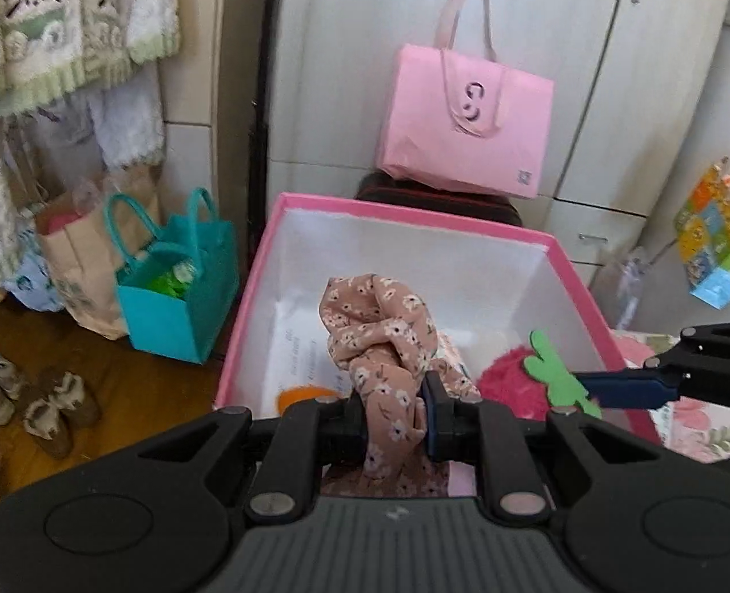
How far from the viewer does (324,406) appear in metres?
0.10

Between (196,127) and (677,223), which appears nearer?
(677,223)

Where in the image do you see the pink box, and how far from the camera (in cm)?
(568,274), 27.5 cm

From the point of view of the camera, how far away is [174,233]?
3.092 ft

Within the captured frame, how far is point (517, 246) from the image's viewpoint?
11.93 inches

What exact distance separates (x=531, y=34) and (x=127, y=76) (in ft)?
2.80

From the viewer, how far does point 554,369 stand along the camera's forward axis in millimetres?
174

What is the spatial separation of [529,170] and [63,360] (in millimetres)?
1279

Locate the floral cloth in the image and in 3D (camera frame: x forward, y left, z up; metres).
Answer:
(376, 329), at (0.142, -0.004, -0.011)

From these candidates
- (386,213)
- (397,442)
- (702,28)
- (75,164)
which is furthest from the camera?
(75,164)

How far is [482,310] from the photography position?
0.34m

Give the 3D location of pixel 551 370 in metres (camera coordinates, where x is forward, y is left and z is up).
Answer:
(0.172, -0.081, -0.033)

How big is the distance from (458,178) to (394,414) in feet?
2.42

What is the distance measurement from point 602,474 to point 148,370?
117.3cm

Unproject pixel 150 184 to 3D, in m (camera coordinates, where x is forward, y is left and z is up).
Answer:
(0.927, 0.531, 0.268)

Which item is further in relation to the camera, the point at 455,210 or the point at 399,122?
the point at 455,210

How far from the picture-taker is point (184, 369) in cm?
106.2

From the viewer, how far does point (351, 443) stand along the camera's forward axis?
0.316 feet

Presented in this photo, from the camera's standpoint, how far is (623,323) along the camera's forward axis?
1.05 meters
